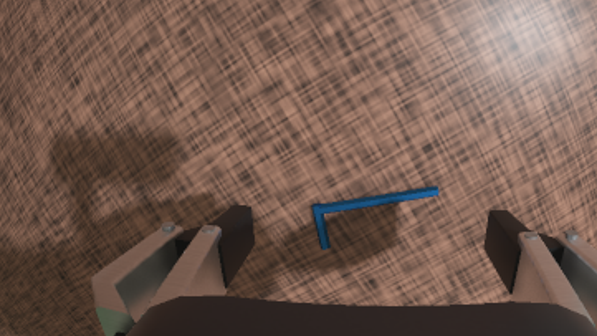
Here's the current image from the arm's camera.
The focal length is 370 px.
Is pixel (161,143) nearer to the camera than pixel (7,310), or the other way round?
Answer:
Between pixel (7,310) and pixel (161,143), the one closer to the camera is pixel (161,143).
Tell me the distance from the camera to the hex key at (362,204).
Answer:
The hex key at (362,204) has a depth from the camera of 19.2 cm.
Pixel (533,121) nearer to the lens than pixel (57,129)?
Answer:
yep
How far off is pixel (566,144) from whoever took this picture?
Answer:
From where the picture was taken, pixel (566,144) is about 17.1 cm away.
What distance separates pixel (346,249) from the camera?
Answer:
The camera depth at pixel (346,249) is 20.6 cm.
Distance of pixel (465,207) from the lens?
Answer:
Seen from the camera, pixel (465,207) lies at a depth of 18.9 cm.
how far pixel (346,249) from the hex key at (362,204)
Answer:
The 3D distance between pixel (346,249) and the hex key at (362,204) comes to 3.1 cm.
